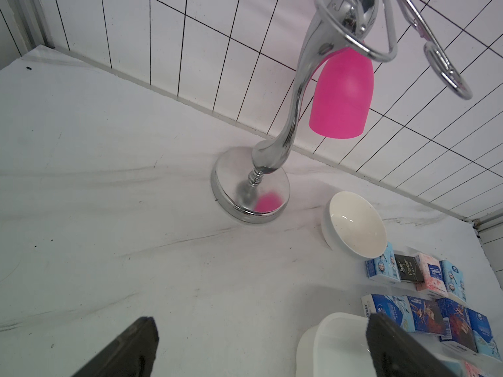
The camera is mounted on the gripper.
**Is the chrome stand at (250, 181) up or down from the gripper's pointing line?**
To aim directly at the chrome stand at (250, 181), the end effector must shift, in its own frame, down.

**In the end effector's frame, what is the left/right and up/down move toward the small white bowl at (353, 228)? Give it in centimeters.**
The gripper should go 19.1 cm to the right and 15.2 cm down.

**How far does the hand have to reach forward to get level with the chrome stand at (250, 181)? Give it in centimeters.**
Close to 29.2 cm.

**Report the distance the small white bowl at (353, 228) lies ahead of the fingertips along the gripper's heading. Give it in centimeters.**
Something like 29.2 cm.

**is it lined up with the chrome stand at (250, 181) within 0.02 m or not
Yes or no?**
No

